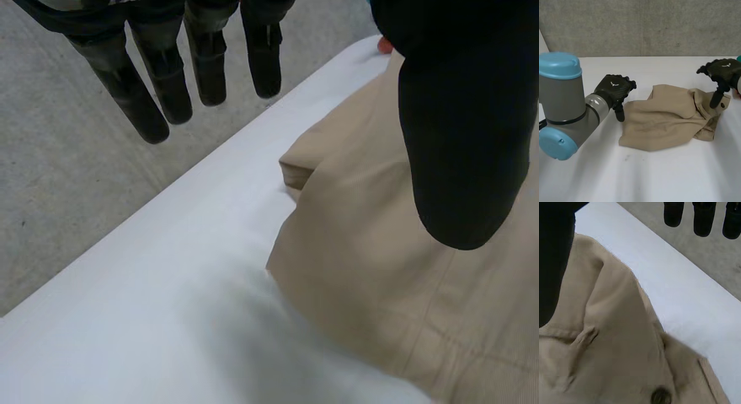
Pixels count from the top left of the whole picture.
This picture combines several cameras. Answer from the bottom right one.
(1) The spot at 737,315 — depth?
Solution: The spot at 737,315 is at a depth of 54.4 cm.
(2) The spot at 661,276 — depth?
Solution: The spot at 661,276 is at a depth of 54.1 cm.
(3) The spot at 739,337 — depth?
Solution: The spot at 739,337 is at a depth of 47.2 cm.
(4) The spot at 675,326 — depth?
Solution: The spot at 675,326 is at a depth of 42.2 cm.
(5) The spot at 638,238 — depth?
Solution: The spot at 638,238 is at a depth of 65.7 cm.
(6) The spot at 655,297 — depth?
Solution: The spot at 655,297 is at a depth of 46.7 cm.
